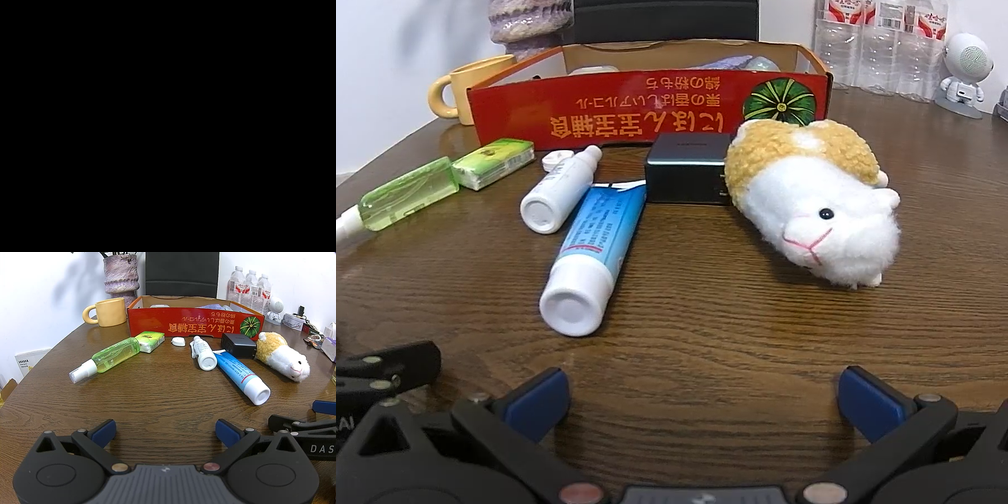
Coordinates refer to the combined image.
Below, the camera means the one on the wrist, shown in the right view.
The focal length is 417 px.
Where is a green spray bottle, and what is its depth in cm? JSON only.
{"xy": [399, 199], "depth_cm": 25.8}
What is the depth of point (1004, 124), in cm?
51.0
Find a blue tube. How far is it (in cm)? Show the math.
Position in the image: (593, 257)
Edges: (562, 243), (622, 264)
Apparent size = sqrt((622 - 562)^2 + (264 - 243)^2) = 64 px
Physical size ≈ 3.0 cm
Distance from the camera = focal length * physical size / apparent size = 417 * 3.0 / 64 = 19.5 cm
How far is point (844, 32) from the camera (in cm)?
50.6
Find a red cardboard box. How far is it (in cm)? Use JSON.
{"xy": [616, 112], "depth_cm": 32.5}
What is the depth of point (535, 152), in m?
0.35
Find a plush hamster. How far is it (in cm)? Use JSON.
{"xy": [817, 207], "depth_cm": 18.1}
